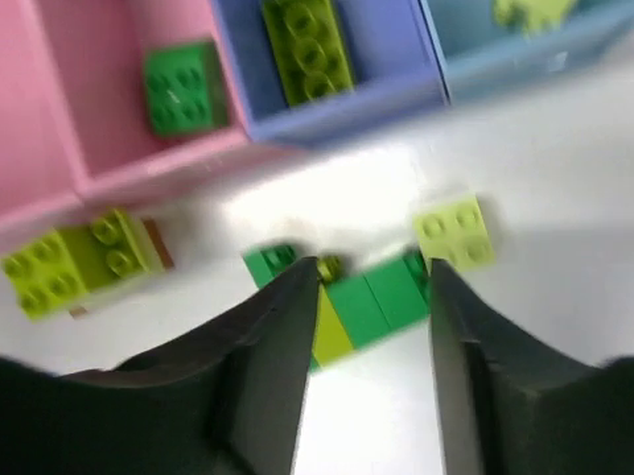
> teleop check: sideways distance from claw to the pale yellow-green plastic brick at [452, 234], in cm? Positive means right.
3.3
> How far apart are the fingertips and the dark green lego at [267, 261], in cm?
10.4
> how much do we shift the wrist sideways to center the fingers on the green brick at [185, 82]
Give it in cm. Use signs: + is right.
-9.5
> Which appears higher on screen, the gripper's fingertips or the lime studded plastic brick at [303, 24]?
the lime studded plastic brick at [303, 24]
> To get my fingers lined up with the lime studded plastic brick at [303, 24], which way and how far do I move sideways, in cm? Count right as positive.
-3.7
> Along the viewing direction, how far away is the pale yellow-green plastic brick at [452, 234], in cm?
23.6
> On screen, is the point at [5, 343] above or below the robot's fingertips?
below
